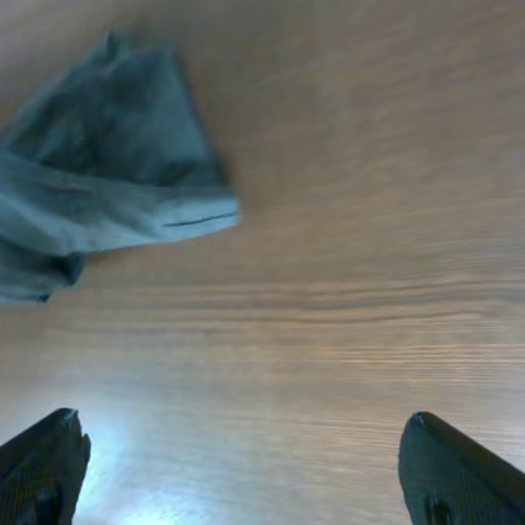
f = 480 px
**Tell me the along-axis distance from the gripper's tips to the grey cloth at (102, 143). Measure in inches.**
Approx. 13 in.

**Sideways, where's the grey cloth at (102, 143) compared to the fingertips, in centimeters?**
Left 12 cm.

